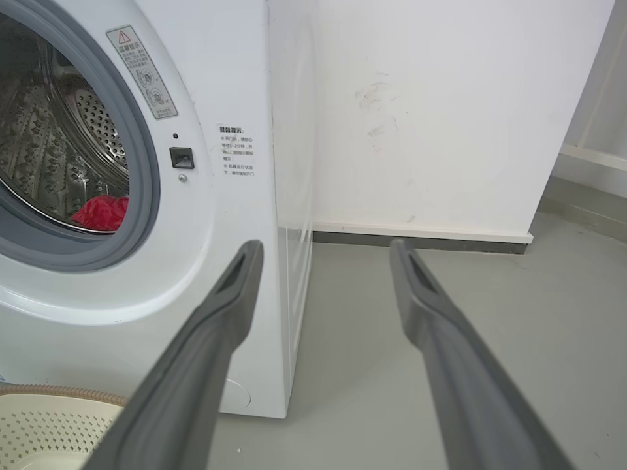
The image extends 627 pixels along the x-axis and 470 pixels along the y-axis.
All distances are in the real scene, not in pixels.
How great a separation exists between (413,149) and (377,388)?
600mm

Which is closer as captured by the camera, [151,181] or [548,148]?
[151,181]

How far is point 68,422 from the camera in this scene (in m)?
0.489

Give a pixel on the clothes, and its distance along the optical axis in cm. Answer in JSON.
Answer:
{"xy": [100, 213], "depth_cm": 57.1}

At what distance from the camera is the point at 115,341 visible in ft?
1.577

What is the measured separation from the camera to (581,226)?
118.2 centimetres

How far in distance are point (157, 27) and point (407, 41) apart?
2.159ft

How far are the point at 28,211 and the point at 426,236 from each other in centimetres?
93.0

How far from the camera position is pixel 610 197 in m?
1.306

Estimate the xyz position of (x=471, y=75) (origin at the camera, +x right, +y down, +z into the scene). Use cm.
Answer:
(38.0, -38.4, 76.0)

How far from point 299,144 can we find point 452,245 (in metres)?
0.716

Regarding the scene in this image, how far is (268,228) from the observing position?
0.348m

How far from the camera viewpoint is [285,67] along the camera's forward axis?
1.092 feet

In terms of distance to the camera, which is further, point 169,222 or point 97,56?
point 169,222

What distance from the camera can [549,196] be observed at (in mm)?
1305

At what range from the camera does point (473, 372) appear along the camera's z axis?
6.6cm

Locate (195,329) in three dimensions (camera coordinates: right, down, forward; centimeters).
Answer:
(-2.8, 2.3, 7.9)

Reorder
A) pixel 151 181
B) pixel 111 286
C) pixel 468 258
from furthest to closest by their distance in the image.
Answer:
1. pixel 468 258
2. pixel 111 286
3. pixel 151 181
